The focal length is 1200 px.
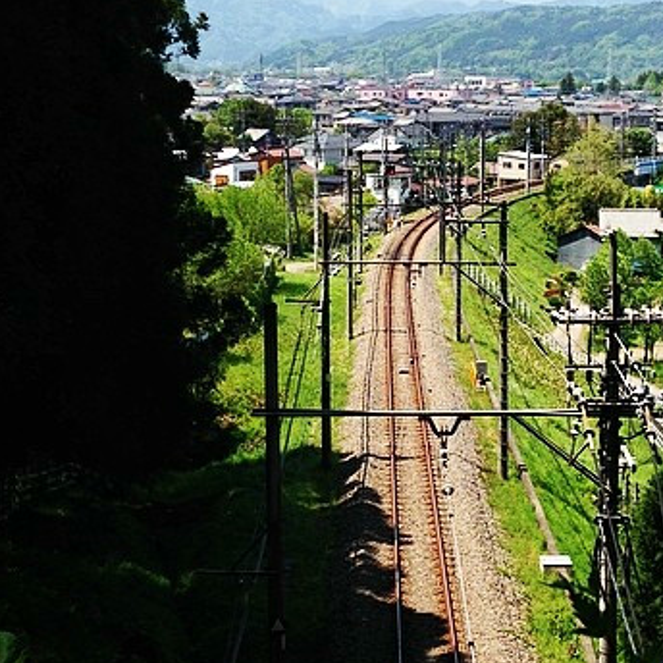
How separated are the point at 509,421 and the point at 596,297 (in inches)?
502

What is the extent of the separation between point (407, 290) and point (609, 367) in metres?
33.5

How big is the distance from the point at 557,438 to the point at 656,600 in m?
14.7

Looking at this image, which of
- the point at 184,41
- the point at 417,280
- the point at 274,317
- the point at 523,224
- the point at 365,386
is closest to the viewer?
the point at 274,317

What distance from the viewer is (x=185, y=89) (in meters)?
22.9

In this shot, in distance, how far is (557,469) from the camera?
2783cm

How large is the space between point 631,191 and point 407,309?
103ft

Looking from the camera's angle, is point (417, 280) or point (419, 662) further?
point (417, 280)

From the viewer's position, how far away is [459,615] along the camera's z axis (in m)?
18.4

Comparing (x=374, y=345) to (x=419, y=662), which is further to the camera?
(x=374, y=345)

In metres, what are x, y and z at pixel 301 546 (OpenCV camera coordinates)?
(-0.51, 3.77, 21.29)

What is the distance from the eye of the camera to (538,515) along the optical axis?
23.0m

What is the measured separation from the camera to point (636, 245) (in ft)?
153

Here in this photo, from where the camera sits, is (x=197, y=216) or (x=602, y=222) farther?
(x=602, y=222)

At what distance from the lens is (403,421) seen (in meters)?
29.3

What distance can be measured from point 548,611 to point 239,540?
18.3 feet

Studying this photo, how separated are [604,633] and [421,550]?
62.9 ft

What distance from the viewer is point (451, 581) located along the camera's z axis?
19.6 m

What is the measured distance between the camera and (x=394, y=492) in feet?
77.5

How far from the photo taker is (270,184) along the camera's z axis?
6592 centimetres

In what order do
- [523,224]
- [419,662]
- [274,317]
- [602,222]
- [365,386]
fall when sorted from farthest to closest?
[523,224], [602,222], [365,386], [419,662], [274,317]

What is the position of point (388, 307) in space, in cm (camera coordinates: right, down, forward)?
(193, -82, 4049)

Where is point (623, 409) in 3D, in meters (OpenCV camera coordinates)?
(2.74, 0.73, 11.13)
